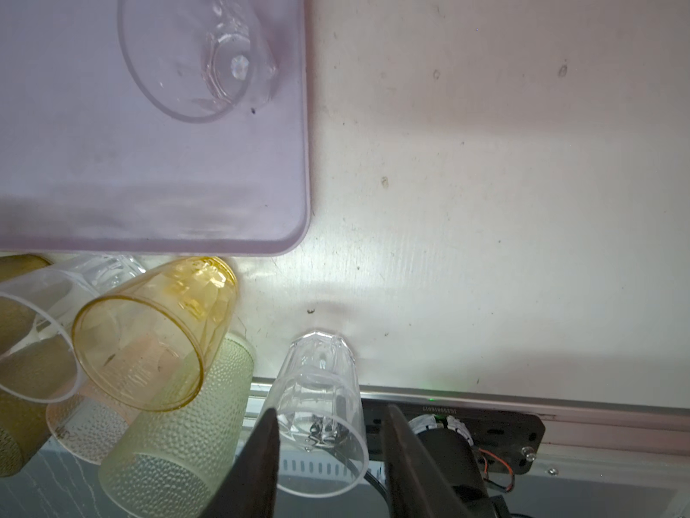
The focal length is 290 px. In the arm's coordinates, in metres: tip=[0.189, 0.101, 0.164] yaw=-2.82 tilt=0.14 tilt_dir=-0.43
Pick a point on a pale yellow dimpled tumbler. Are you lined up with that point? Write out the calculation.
Pale yellow dimpled tumbler: at (171, 306)
Going straight down, the gripper lands at: (342, 251)
Gap right in the picture: about -0.098 m
Gap up in the picture: about -0.005 m
Picture right, in the arm's axes = (cos(yaw), sin(yaw)) = (cos(-2.82), sin(-2.82)) = (-0.949, -0.316)
Picture up, in the arm's axes = (-sin(yaw), cos(yaw)) = (0.316, -0.949)
Move = gap right * picture right + gap up * picture up = -0.098 * (-0.949, -0.316) + (-0.005) * (0.316, -0.949) = (0.091, 0.036) m
Goal = tip + move = (0.189, 0.101) + (0.091, 0.036) = (0.280, 0.137) m
Length of the move = sqrt(0.091^2 + 0.036^2) = 0.098 m
Lined up (within 0.02 m)? 0.098 >= 0.02, so no
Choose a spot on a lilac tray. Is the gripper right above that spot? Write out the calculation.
Lilac tray: at (62, 166)
Going straight down, the gripper lands at: (342, 251)
Gap right in the picture: about -0.222 m
Gap up in the picture: about 0.062 m
Picture right, in the arm's axes = (cos(yaw), sin(yaw)) = (cos(-2.82), sin(-2.82)) = (-0.949, -0.316)
Picture up, in the arm's axes = (-sin(yaw), cos(yaw)) = (0.316, -0.949)
Move = gap right * picture right + gap up * picture up = -0.222 * (-0.949, -0.316) + 0.062 * (0.316, -0.949) = (0.230, 0.011) m
Goal = tip + move = (0.189, 0.101) + (0.230, 0.011) = (0.419, 0.112) m
Length of the move = sqrt(0.230^2 + 0.011^2) = 0.230 m
Lined up (within 0.02 m)? 0.230 >= 0.02, so no
